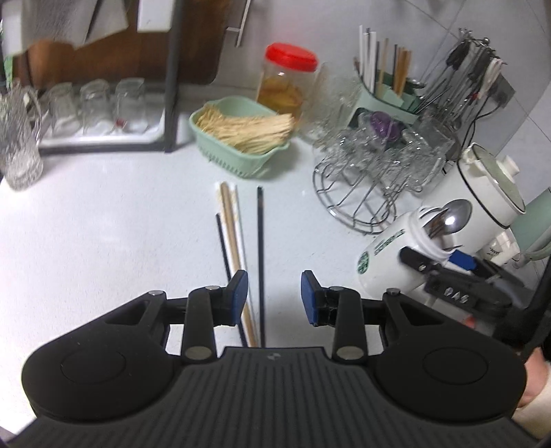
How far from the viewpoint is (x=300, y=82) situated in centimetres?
39.5

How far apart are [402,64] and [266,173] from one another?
0.335 m

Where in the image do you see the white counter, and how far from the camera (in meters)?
(287, 241), 0.344 meters

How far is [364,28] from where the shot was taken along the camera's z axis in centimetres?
39.1

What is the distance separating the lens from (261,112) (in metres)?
0.418

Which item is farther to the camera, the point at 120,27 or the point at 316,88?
the point at 316,88

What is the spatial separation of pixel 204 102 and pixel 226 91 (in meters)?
0.051

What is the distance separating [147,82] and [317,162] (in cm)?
33.3

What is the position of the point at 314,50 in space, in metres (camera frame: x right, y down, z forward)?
(0.077, -0.326, 0.429)

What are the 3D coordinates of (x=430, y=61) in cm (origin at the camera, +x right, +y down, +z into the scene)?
(36.8, -36.8, 44.7)

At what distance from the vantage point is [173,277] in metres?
0.269

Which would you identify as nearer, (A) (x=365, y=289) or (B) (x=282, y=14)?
(A) (x=365, y=289)

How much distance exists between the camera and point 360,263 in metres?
0.346

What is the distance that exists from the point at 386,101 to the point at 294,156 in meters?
0.226

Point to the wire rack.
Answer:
(378, 152)

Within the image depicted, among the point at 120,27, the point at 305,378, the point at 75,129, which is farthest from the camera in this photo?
the point at 75,129

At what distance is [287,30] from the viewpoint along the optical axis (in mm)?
388

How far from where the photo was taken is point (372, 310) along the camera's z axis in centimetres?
9.5

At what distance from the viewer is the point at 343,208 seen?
414mm
